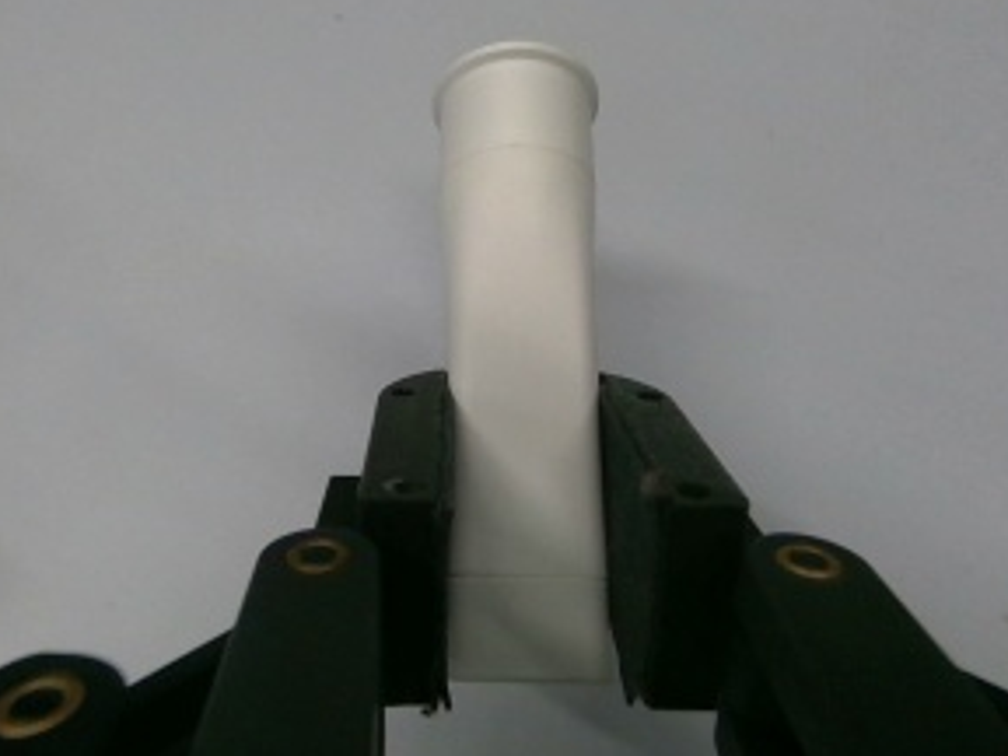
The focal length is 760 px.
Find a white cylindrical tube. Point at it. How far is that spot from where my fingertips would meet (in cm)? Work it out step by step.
Where the fingertips would meet: pixel (502, 436), depth ≈ 11.2 cm
White cylindrical tube: pixel (519, 96), depth ≈ 11.1 cm
Ahead = object depth - fingertip depth = 11.1 - 11.2 = -0.1 cm
Right of the fingertips ≈ 0.2 cm
Down from the fingertips ≈ -5.0 cm
Straight-line distance = sqrt(ahead^2 + right^2 + down^2) = sqrt((-0.1)^2 + 0.2^2 + (-5.0)^2) = 5.0 cm
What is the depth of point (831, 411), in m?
0.141
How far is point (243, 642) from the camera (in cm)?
6.0
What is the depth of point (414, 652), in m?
0.078
